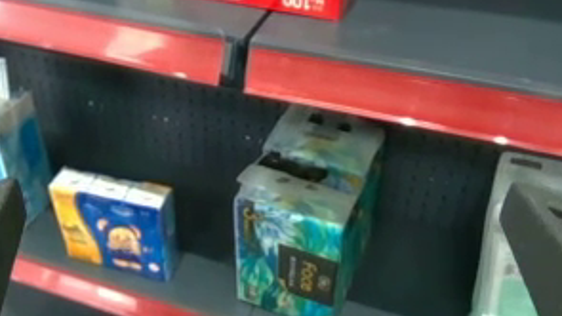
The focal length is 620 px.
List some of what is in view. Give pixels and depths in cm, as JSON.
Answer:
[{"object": "teal box", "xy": [307, 217], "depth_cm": 68.5}]

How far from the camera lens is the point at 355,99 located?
0.533 metres

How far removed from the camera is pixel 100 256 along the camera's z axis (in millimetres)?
826

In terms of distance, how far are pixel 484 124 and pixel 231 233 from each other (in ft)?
1.583

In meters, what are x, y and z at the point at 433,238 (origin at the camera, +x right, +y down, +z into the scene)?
(0.219, 0.120, 0.910)

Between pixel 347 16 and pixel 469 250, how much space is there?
1.459ft

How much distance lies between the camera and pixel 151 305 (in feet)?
2.643

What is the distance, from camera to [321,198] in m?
0.700

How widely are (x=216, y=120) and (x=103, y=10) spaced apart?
1.269 feet

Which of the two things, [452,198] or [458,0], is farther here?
[452,198]

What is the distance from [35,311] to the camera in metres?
1.174

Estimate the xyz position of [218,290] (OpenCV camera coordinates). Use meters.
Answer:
(-0.084, 0.181, 0.825)

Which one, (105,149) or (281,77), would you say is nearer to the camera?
(281,77)

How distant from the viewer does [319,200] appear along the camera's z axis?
0.697 metres

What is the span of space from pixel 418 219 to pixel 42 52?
0.640 m

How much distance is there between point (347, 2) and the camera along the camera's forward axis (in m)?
0.606

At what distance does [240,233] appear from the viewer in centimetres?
73.2

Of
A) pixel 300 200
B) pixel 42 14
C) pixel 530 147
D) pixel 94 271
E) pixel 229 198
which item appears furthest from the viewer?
pixel 229 198
